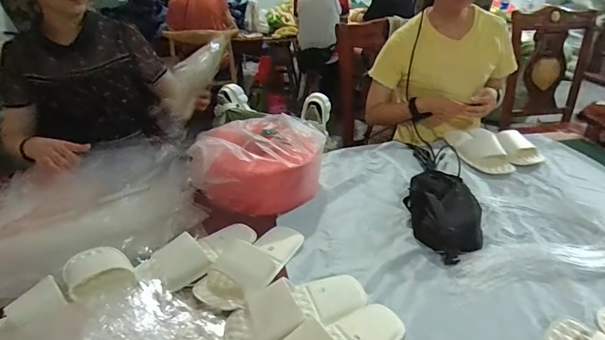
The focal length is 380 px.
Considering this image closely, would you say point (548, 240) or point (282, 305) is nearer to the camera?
point (282, 305)

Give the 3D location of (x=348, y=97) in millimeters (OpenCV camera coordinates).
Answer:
(176, -277, 1457)

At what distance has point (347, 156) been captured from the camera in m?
1.06

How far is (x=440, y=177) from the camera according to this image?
848 millimetres

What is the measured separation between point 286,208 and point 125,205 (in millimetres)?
337

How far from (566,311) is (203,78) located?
89.5 centimetres

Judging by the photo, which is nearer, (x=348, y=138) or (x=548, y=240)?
(x=548, y=240)

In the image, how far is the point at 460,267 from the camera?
2.267 feet

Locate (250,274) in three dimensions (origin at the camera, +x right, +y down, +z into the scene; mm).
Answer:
(-91, 185, 673)

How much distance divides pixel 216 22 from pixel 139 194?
175.2 cm

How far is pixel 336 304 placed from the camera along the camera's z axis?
0.63 m

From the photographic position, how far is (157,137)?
1087mm

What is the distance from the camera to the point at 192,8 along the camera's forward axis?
87.96 inches

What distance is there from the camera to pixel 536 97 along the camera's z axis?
5.570ft

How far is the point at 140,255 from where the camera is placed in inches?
28.56

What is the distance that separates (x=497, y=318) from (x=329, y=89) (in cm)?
200.5

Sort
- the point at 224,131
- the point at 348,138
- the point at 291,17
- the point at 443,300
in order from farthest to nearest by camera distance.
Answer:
1. the point at 291,17
2. the point at 348,138
3. the point at 224,131
4. the point at 443,300

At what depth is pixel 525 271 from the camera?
675 millimetres

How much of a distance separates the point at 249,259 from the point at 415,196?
378mm

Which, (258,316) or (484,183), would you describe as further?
(484,183)

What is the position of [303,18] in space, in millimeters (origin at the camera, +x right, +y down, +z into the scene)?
(5, -906, 2282)

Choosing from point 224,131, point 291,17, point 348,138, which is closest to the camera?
point 224,131

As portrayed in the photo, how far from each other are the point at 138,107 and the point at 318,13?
1.36 m
